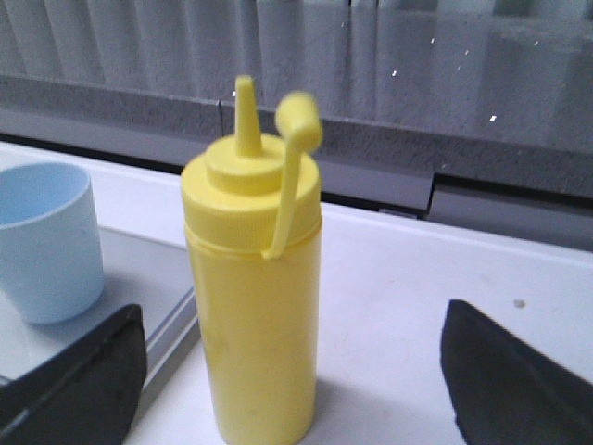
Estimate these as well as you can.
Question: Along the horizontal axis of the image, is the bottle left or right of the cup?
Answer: right

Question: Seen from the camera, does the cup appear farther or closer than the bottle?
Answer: farther

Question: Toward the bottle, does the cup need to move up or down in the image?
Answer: up

